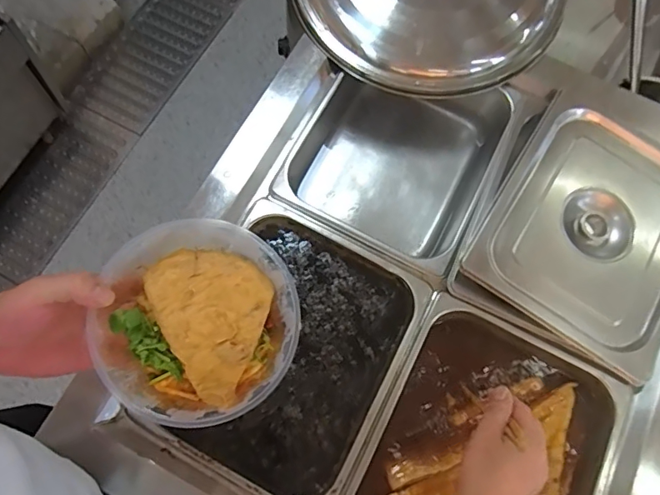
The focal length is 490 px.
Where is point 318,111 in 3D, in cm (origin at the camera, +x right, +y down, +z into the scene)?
(-1.6, -19.2, 69.7)

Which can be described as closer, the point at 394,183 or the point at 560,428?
the point at 560,428

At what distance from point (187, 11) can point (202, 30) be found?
68mm

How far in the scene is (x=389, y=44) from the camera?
760mm

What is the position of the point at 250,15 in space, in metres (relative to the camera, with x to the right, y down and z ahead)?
(-0.238, -0.690, 1.461)

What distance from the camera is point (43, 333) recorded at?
1.256ft

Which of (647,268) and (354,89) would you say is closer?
(647,268)

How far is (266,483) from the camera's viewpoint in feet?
1.81

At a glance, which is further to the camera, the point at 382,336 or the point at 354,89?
the point at 354,89

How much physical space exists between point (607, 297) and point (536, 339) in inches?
4.14

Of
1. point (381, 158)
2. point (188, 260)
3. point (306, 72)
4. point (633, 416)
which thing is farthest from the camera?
point (381, 158)

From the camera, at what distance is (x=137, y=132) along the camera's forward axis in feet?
4.59

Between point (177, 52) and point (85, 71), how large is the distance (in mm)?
272

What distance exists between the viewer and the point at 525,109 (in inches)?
28.03

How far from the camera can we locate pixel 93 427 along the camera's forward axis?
1.708 ft

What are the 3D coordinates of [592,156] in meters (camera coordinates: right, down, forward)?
(0.348, -0.121, 0.674)

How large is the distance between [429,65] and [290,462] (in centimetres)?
56.8

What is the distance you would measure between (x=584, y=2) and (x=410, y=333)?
1.14 meters

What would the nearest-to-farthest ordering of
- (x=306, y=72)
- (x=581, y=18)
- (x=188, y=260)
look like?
1. (x=188, y=260)
2. (x=306, y=72)
3. (x=581, y=18)

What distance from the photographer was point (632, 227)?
2.081ft

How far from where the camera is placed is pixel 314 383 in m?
0.60

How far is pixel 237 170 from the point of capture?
0.65 m

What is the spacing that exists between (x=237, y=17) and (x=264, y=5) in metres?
0.09
